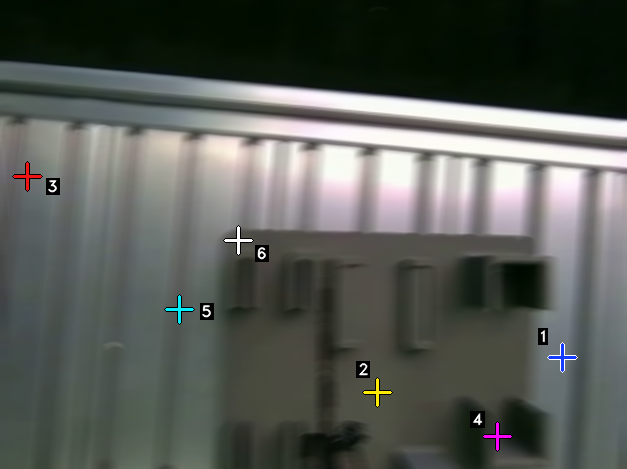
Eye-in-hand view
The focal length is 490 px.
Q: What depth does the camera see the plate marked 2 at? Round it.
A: 0.32 m
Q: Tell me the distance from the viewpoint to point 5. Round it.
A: 0.32 m
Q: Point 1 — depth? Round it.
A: 0.34 m
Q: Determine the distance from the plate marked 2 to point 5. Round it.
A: 0.14 m
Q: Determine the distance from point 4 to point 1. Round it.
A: 0.07 m
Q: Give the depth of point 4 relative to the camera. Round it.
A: 0.32 m
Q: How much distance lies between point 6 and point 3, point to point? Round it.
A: 0.15 m
